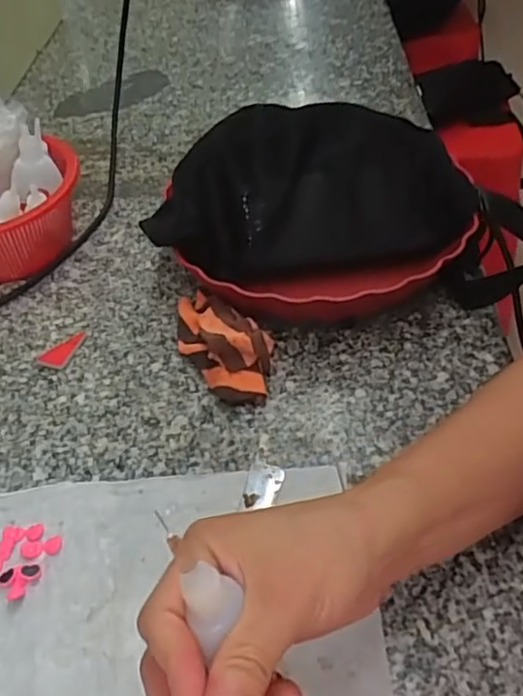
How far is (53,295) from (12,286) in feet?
0.138

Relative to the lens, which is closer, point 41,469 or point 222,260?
point 41,469

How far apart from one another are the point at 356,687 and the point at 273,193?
0.329 metres

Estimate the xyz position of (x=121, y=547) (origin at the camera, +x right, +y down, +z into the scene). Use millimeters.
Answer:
(-82, 116, 372)

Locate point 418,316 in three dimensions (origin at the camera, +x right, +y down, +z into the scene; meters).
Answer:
(0.118, -0.024, 0.483)

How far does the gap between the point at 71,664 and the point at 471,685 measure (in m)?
0.200

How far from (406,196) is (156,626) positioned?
0.374m

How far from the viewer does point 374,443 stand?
412 mm

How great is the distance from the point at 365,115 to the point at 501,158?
28.56 inches

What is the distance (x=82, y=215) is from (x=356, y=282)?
0.893ft

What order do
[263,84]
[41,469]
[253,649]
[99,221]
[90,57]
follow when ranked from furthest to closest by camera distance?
[90,57] > [263,84] > [99,221] > [41,469] > [253,649]

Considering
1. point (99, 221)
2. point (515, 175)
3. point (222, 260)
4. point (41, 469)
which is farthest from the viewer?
point (515, 175)

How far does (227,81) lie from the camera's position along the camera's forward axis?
0.761m

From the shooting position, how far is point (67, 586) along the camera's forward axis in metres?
0.358

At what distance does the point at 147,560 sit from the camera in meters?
0.368

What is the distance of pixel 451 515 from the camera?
11.98 inches

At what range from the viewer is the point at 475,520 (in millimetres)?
316

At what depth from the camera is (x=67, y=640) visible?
0.339 meters

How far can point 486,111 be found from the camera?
1.188 meters

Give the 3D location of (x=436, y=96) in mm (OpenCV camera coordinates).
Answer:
(313, -451, 1132)

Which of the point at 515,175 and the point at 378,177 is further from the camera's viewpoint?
the point at 515,175

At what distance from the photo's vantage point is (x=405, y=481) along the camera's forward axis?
0.960ft
